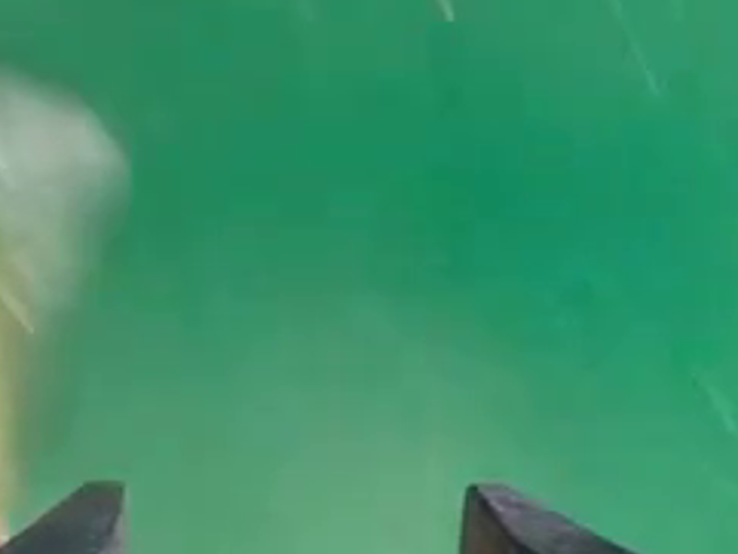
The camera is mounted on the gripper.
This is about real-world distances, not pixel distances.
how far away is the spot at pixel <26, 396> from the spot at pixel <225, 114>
5.4 cm.
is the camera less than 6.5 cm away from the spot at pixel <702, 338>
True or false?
False.
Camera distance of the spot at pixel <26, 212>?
14.7 cm.
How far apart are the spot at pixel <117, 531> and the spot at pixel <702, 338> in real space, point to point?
9.5 cm.
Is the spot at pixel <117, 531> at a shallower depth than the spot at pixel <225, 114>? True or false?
True.
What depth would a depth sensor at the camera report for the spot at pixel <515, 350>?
15.3 cm.
